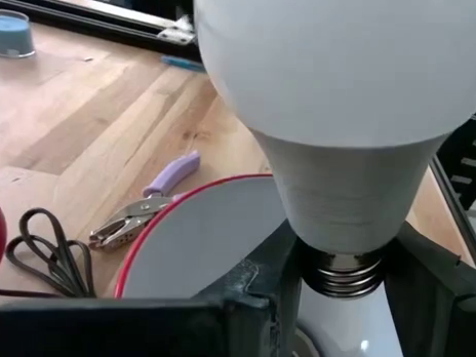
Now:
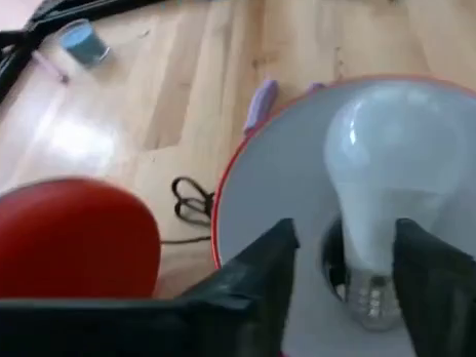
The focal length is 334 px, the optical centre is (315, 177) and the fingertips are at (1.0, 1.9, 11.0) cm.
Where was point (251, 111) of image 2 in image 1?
[162, 175]
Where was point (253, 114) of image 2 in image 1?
[163, 178]
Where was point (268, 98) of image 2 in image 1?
[186, 170]
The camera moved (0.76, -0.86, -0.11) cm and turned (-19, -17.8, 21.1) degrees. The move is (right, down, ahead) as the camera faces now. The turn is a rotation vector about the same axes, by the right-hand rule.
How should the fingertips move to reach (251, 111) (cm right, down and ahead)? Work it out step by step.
In image 1: (162, 175)
Lens distortion: small, but the parallax is too slight for a reliable depth
Depth ~ 33.9 cm
Right of the camera = (x - centre x) * depth / focal length = (251 - 315) * 33.9 / 334 = -6.5 cm
Down from the camera = (y - centre y) * depth / focal length = (111 - 177) * 33.9 / 334 = -6.7 cm
From the fingertips = (right, down, depth) - fingertips = (-6.5, -6.7, 33.9) - (1.0, 1.9, 11.0) = (-7.5, -8.6, 22.9) cm
Between the fingers? no
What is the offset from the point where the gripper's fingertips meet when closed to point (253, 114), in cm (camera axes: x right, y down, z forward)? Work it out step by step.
In image 1: (163, 178)
Lens distortion: small, but the parallax is too slight for a reliable depth
Depth ~ 33.5 cm
Right of the camera = (x - centre x) * depth / focal length = (253 - 315) * 33.5 / 334 = -6.2 cm
Down from the camera = (y - centre y) * depth / focal length = (114 - 177) * 33.5 / 334 = -6.3 cm
From the fingertips = (right, down, depth) - fingertips = (-6.2, -6.3, 33.5) - (1.0, 1.9, 11.0) = (-7.2, -8.2, 22.5) cm
Between the fingers? no
